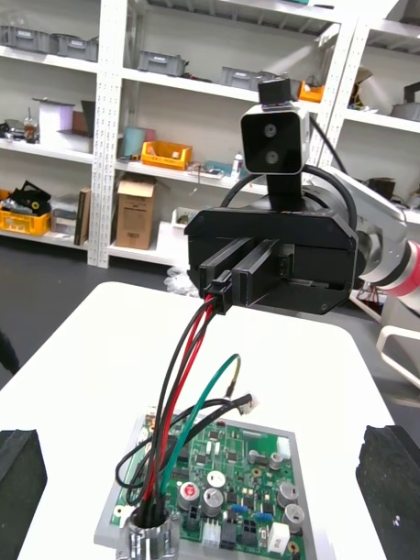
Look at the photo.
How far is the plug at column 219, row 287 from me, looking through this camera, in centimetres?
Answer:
18.4 centimetres
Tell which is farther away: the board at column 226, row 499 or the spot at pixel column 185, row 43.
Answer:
the spot at pixel column 185, row 43
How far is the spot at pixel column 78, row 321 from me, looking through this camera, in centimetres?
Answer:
84.3 centimetres
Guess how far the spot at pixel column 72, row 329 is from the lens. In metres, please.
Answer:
0.809 metres
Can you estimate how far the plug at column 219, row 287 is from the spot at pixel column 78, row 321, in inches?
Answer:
29.0 inches
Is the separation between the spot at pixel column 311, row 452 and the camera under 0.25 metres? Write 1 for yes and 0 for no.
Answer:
0
